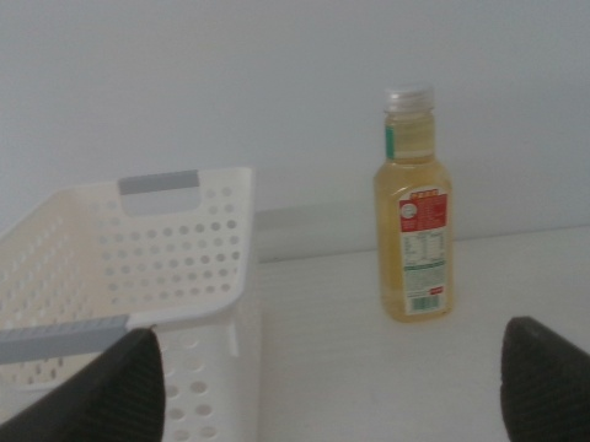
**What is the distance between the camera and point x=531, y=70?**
22.7 inches

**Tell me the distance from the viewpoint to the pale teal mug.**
Not visible

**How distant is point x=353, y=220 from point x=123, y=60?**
11.6 inches

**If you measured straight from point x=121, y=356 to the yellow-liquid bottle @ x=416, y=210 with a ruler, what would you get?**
14.4 inches

